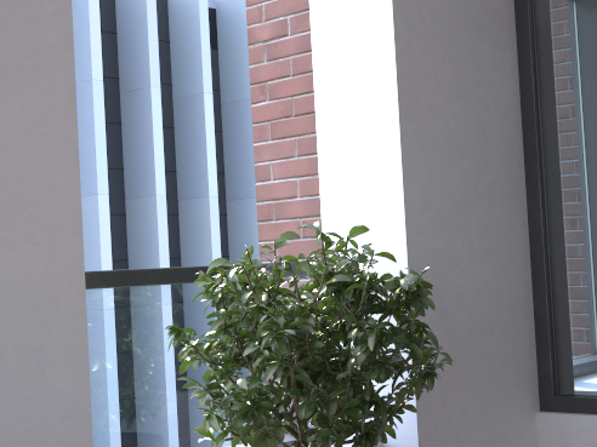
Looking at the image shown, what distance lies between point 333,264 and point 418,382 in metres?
0.39

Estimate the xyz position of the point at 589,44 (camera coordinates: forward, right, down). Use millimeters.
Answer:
(3957, 1048, -649)

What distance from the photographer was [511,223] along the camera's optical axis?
4.00 meters

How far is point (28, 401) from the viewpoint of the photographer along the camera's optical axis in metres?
2.37

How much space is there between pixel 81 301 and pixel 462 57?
188cm

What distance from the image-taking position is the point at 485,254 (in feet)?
12.6

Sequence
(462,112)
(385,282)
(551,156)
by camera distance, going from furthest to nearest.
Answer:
(551,156), (462,112), (385,282)

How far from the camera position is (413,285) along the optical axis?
267 cm

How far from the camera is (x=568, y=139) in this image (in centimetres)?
401

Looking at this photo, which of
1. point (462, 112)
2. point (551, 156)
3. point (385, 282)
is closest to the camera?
point (385, 282)

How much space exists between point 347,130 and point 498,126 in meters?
0.65

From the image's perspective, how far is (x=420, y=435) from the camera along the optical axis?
348 cm

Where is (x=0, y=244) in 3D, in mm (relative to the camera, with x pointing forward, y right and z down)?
(2343, -657, 46)

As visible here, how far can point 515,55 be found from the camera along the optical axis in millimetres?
4106

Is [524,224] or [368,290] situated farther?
[524,224]

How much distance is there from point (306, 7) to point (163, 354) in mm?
1370

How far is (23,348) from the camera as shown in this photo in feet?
7.77

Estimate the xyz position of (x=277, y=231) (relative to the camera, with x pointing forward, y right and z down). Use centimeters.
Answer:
(386, -8, 3)

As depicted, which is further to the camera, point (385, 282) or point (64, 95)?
point (385, 282)

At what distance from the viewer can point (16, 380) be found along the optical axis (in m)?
2.35

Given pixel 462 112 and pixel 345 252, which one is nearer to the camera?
pixel 345 252

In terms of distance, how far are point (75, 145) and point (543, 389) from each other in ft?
7.38

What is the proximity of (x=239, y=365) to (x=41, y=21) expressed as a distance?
100 cm
